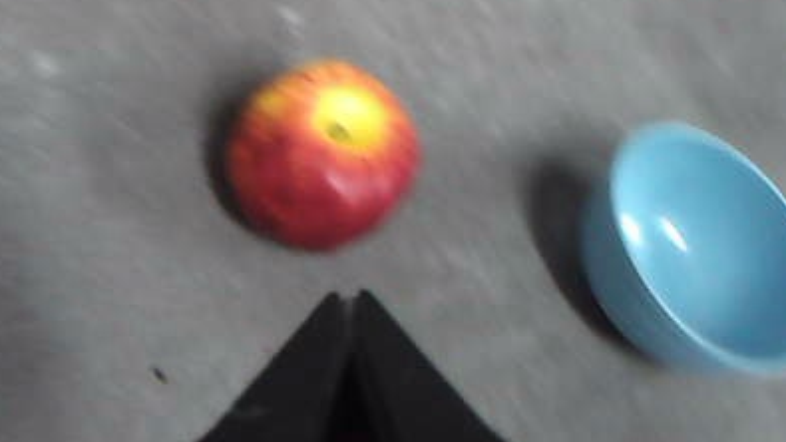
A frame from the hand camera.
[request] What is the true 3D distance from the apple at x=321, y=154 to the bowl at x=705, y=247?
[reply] 239 mm
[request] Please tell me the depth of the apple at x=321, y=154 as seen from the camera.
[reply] 350 mm
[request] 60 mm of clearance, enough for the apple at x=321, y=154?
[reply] no
